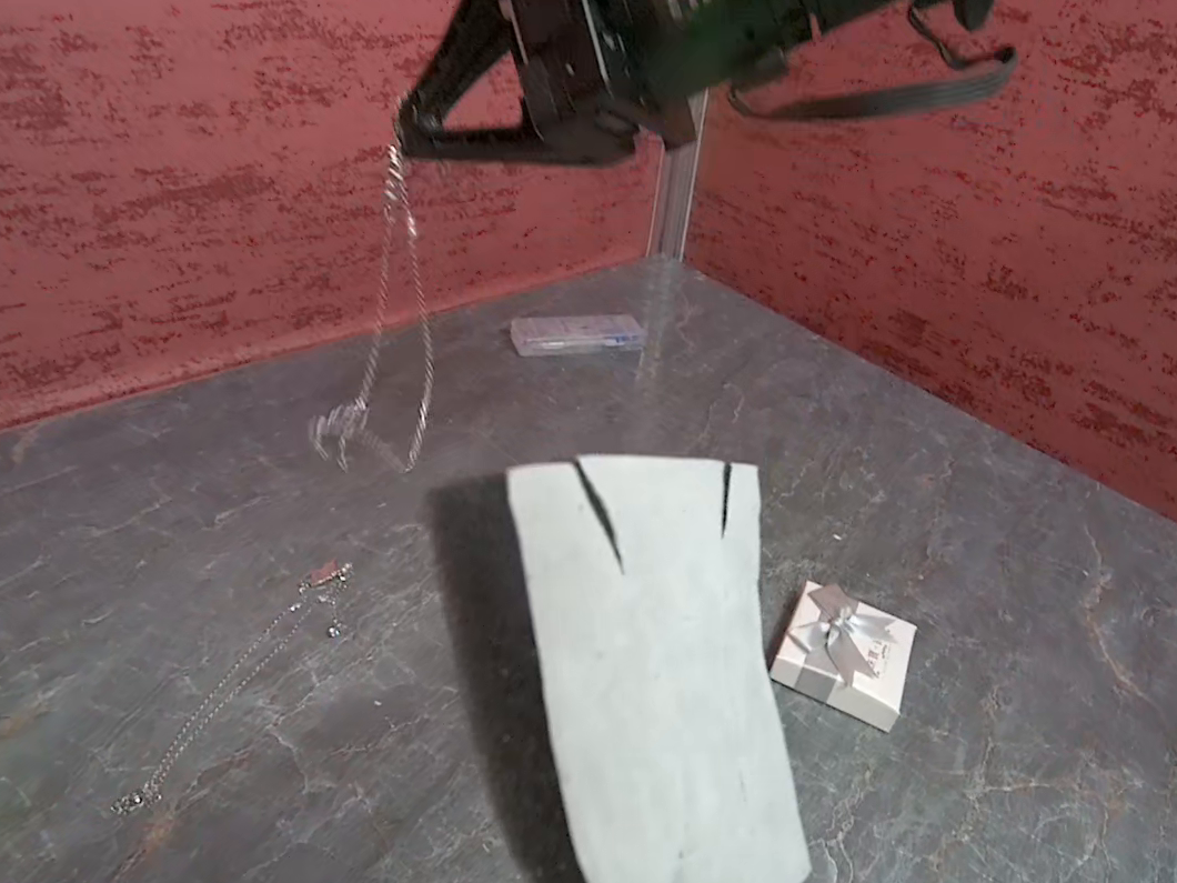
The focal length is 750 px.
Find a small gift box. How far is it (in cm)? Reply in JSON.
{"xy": [843, 644], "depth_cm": 45.3}
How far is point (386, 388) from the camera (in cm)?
63.1
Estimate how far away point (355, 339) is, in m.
0.680
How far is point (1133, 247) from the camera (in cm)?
64.3
